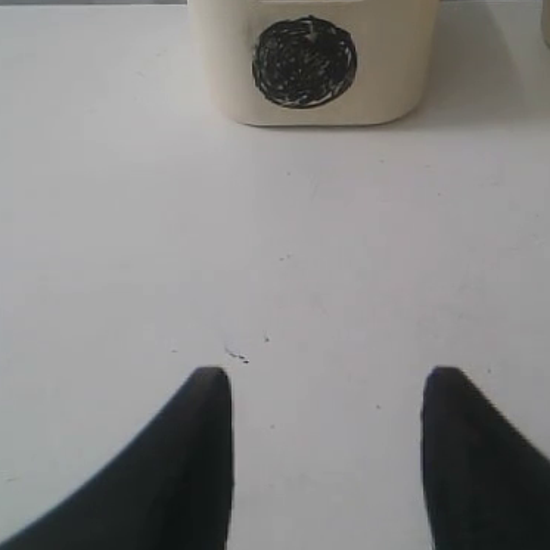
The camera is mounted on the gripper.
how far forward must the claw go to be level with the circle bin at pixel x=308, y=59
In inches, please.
14.4 inches

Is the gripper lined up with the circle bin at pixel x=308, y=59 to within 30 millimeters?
yes

